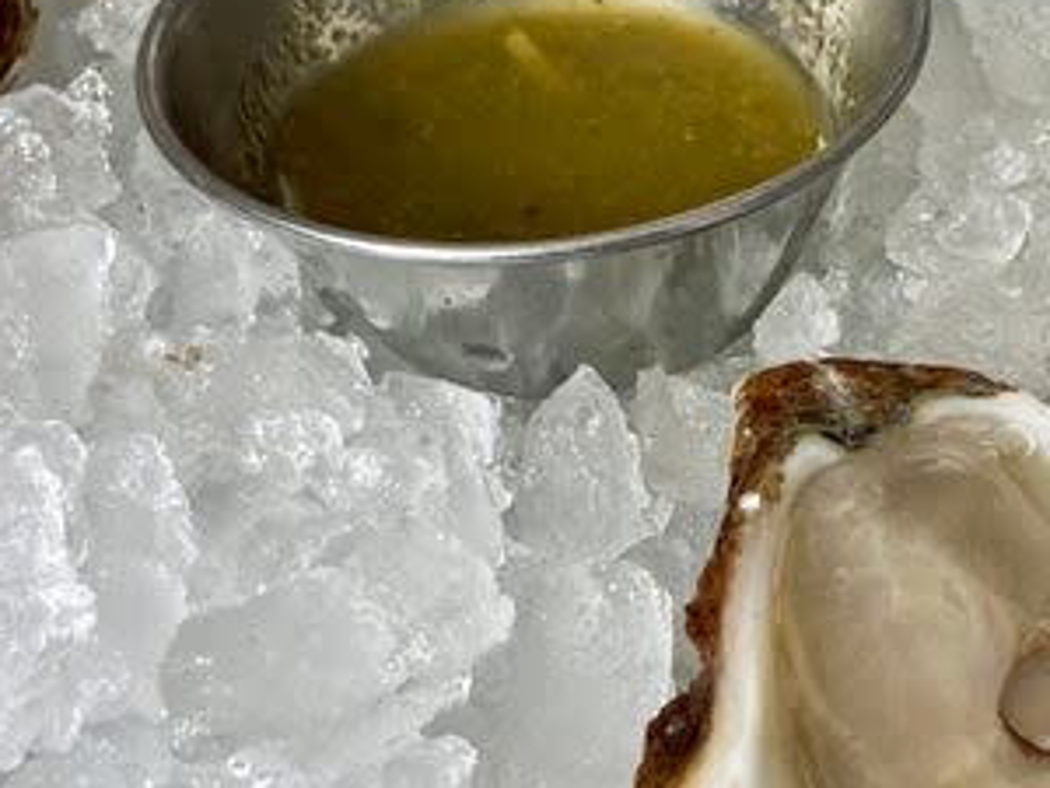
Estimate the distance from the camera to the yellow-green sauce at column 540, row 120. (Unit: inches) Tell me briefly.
12.7 inches or so.
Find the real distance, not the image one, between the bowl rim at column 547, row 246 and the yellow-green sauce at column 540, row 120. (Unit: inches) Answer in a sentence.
I'd say 1.0 inches.
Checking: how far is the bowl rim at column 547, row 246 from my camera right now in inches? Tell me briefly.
11.8 inches, roughly.
